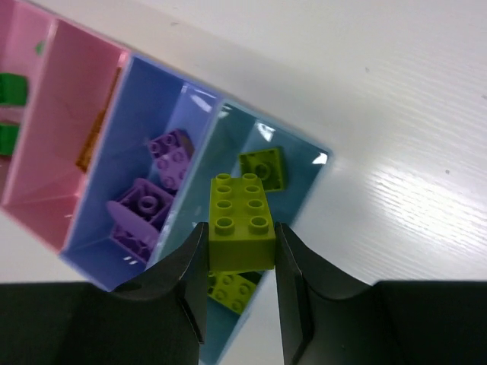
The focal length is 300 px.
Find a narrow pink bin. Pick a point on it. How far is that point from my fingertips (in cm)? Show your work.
Where the fingertips would meet: at (243, 229), depth ≈ 14.9 cm
Narrow pink bin: at (44, 188), depth ≈ 27.4 cm
Ahead = object depth − fingertip depth = 27.4 − 14.9 = 12.5 cm
Right of the fingertips ≈ -18.6 cm
Down from the fingertips ≈ -2.0 cm
Straight-line distance = √(ahead² + right² + down²) = √(12.5² + (-18.6)² + (-2.0)²) = 22.5 cm
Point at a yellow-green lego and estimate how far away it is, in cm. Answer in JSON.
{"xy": [242, 235], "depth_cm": 13.7}
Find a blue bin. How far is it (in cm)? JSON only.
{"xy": [156, 102], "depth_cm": 23.9}
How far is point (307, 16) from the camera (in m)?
0.230
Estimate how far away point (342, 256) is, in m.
0.237
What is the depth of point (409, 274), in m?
0.223
